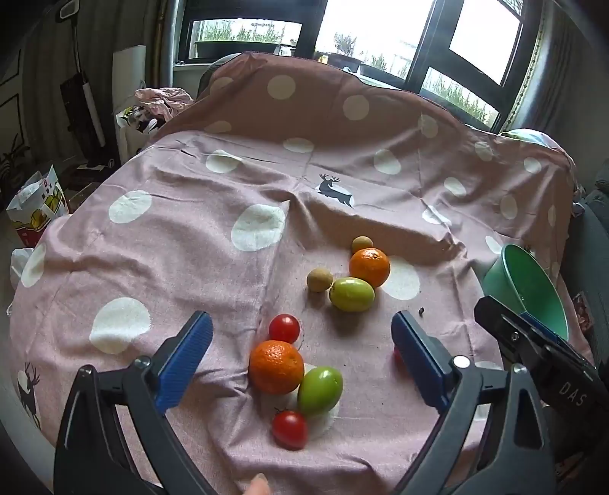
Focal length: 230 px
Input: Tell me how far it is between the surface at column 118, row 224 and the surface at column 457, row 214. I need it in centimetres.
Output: The distance is about 61.2cm.
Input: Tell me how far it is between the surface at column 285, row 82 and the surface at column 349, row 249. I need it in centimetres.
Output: The distance is about 45.0cm.
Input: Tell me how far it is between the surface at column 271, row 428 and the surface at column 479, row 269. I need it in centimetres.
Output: The distance is about 34.7cm.
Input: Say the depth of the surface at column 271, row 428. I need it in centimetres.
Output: 13.5cm.
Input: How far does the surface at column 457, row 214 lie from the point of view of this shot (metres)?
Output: Maybe 0.432m.
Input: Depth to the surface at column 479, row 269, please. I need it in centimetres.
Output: It's roughly 28.7cm from the lens.
